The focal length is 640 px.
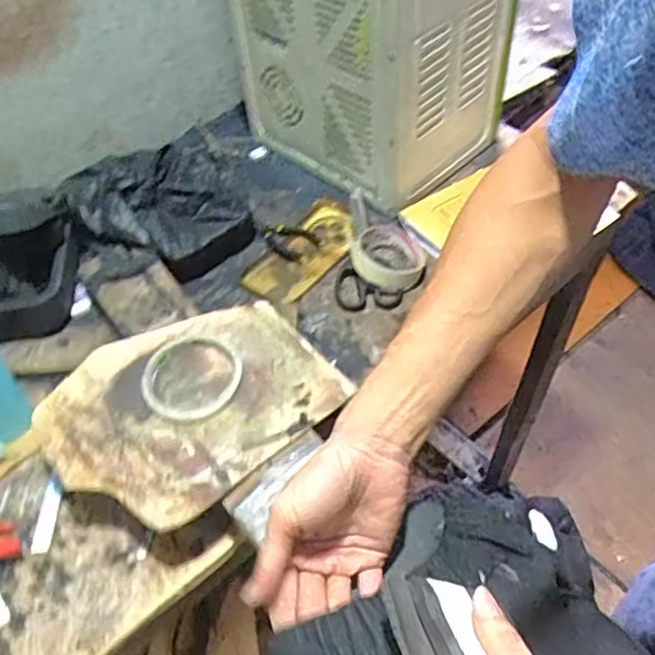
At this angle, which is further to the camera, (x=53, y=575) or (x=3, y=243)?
(x=3, y=243)

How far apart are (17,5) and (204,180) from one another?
313 mm

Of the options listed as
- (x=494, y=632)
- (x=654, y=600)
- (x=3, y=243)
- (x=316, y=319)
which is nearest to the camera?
(x=494, y=632)

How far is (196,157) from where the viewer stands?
0.926m

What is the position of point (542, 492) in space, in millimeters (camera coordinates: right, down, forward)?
(528, 405, 1582)

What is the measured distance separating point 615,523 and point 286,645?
1.367m

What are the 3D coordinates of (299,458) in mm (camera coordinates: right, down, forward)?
(-24, 113, 559)

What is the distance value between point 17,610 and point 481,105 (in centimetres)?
79.1

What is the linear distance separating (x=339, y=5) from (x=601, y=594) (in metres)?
1.318

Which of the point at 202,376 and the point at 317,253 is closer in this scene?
the point at 202,376

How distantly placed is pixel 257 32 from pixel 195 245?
0.305m

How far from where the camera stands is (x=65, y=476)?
0.551 metres

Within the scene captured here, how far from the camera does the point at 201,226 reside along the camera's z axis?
79.7cm

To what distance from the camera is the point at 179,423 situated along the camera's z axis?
576 mm

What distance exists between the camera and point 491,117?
2.986 ft

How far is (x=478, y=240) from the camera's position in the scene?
0.461 m

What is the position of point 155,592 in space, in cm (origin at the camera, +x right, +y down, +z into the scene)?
(-14.7, 22.6, 55.0)

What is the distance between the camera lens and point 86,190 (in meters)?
0.786

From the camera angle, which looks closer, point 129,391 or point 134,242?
point 129,391

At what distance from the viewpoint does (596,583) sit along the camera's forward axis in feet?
4.728

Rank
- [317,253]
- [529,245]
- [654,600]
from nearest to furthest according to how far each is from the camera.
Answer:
1. [529,245]
2. [654,600]
3. [317,253]

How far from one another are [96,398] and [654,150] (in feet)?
1.626

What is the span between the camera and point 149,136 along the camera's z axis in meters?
1.226
